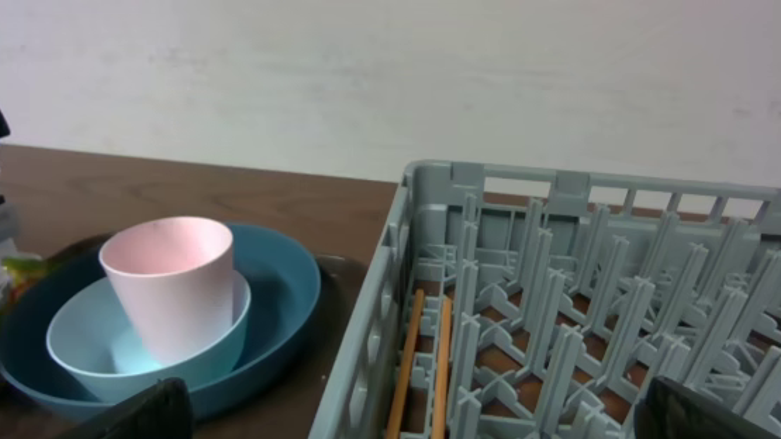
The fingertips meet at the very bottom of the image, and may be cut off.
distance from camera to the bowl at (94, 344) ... 30 centimetres
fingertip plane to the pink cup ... 21 centimetres
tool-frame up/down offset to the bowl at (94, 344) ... 11 centimetres down
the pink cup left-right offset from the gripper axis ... 17 centimetres left
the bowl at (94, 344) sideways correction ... 21 centimetres left
